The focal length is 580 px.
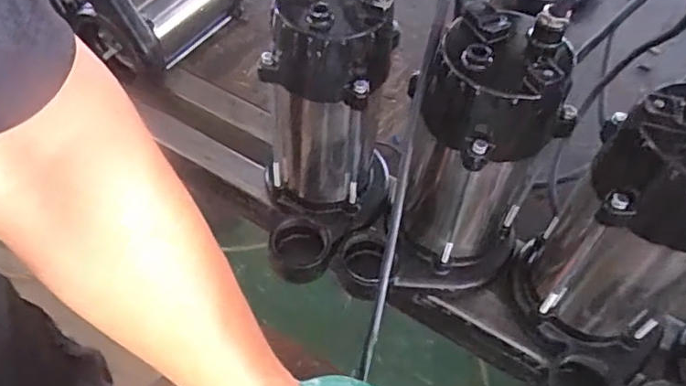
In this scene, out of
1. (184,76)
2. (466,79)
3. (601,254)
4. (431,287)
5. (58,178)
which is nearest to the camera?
(58,178)

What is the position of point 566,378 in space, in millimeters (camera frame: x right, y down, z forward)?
(180, 150, 499)

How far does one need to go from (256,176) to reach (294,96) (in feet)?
0.604

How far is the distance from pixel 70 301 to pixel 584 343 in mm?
389

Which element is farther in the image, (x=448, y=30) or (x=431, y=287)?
(x=431, y=287)

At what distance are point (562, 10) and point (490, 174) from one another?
0.117 metres

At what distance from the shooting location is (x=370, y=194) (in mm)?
566

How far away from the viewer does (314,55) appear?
402mm

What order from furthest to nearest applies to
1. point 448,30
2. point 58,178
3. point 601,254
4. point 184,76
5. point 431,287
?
point 184,76 > point 431,287 > point 601,254 > point 448,30 > point 58,178

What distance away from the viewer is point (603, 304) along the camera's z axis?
472mm

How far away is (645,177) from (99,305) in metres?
0.324

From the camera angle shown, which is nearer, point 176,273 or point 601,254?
point 176,273

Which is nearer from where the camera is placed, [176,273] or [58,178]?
[58,178]

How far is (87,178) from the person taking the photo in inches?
10.25

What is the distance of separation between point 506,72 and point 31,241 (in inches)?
11.54

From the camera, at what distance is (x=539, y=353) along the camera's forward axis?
0.518 meters

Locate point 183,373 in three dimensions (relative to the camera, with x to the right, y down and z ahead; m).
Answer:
(-0.094, 0.106, 0.338)

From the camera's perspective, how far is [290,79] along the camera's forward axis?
0.426 m

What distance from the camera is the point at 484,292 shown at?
1.781ft

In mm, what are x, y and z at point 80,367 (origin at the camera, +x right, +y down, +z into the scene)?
(-305, 202, 660)

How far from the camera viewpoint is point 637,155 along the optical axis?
36.7 centimetres

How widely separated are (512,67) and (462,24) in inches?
2.07

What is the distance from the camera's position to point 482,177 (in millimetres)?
429
